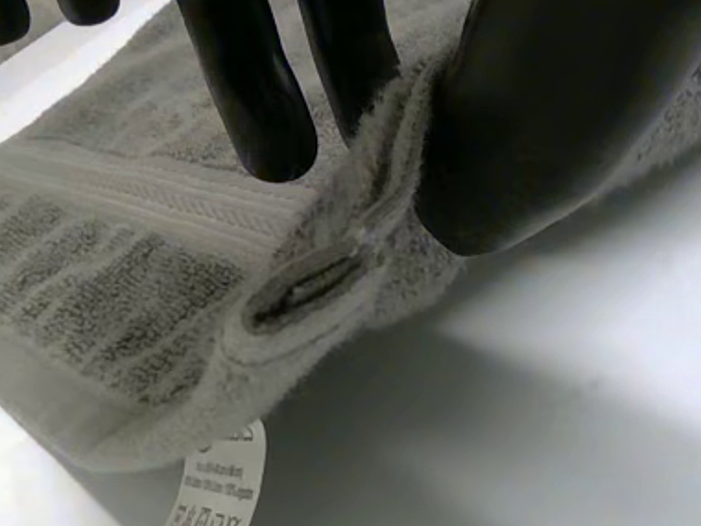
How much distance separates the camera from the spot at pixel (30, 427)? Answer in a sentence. It's 0.194 m away.
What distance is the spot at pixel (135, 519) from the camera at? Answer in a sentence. I'd say 0.160 m.
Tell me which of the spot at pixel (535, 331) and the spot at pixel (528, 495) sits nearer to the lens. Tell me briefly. The spot at pixel (528, 495), it seems.
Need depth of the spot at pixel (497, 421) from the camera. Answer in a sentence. I'd estimate 0.150 m.
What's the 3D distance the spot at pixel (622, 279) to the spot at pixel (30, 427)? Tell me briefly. About 0.157 m, straight-line.
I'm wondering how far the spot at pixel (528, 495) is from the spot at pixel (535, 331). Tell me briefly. Close to 0.040 m.
